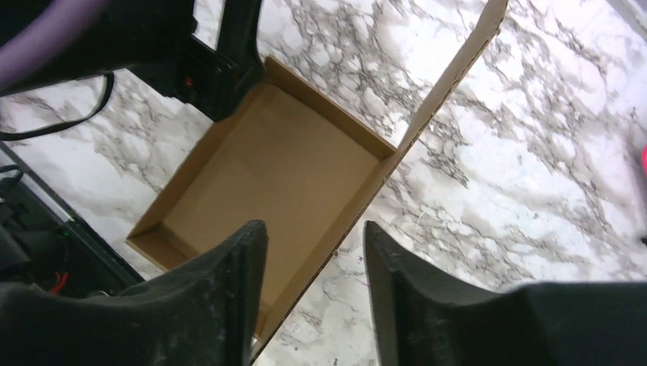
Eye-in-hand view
Of pixel 593,158 and pixel 162,46, the one with the larger depth is pixel 593,158.
Relative to the camera, pixel 623,29 sits at a depth of 45.4 cm.
The segment joining pixel 151,219 and pixel 623,29 has a length of 66.8 cm.
The z-distance from the camera to pixel 151,219 is 38.0 cm.
The distance between the camera and pixel 465,164 comes out to 43.7 cm.
